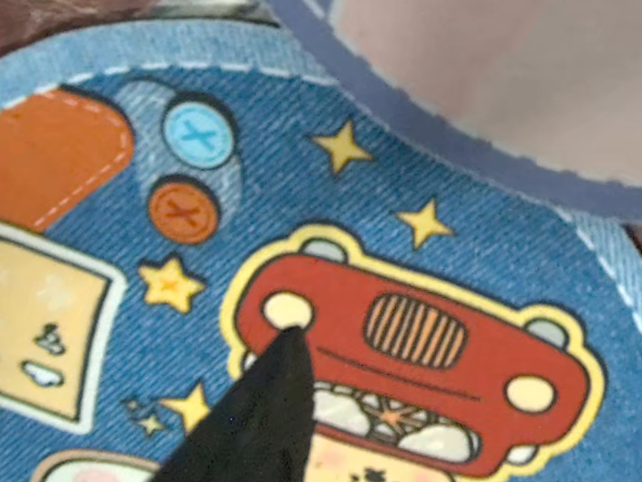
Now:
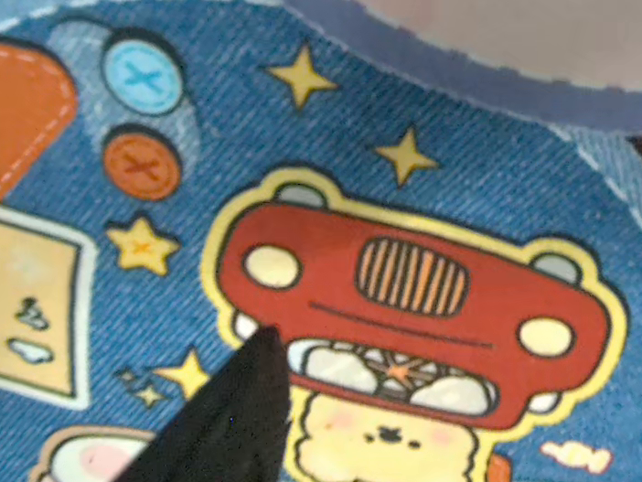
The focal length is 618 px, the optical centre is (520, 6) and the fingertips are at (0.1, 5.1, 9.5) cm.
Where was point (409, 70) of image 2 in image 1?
[438, 151]
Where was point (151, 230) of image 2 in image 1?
[181, 270]
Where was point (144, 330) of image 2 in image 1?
[157, 362]
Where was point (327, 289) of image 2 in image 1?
[336, 336]
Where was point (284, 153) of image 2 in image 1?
[316, 211]
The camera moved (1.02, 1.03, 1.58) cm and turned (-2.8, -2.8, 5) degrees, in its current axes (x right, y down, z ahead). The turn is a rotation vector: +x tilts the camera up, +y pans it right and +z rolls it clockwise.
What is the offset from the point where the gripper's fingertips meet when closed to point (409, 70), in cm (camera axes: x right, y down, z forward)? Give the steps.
Match in image 1: (438, 151)
Lens distortion: small
Without the rotation = (438, 151) rotated by (2.8, 2.8, -5) degrees = (481, 124)
Parallax in x = 481 - 409 = 72 px
Pixels from centre = 481 - 520 = -39 px
Depth = (focal length * move right - pixels from centre * move ahead) / parallax = (618 * 1.02 - (-39) * 1.58) / 72 = (630.36 - (-61.62)) / 72 = 691.98 / 72 = 9.6 cm
Right of the camera = (x - centre x) * depth / focal length = (409 - 520) * 9.6 / 618 = -1.7 cm
Down from the camera = (y - centre y) * depth / focal length = (70 - 6) * 9.6 / 618 = 1.0 cm
From the fingertips = (right, down, depth) - fingertips = (-1.7, 1.0, 9.6) - (0.1, 5.1, 9.5) = (-1.8, -4.1, 0.1) cm
Is that point where the fingertips would close? no
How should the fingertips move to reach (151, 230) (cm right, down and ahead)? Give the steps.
Match in image 1: (181, 270)
Lens distortion: small
Without the rotation = (181, 270) rotated by (2.8, 2.8, -5) degrees = (247, 255)
Parallax in x = 247 - 151 = 96 px
Pixels from centre = 247 - 520 = -273 px
Depth = (focal length * move right - pixels from centre * move ahead) / parallax = (618 * 1.02 - (-273) * 1.58) / 96 = (630.36 - (-431.34)) / 96 = 1061.7 / 96 = 11.1 cm
Right of the camera ~ -6.7 cm
Down from the camera ~ 3.7 cm
From the fingertips = (right, down, depth) - fingertips = (-6.7, 3.7, 11.1) - (0.1, 5.1, 9.5) = (-6.8, -1.4, 1.6) cm
Is that point where the fingertips would close? no
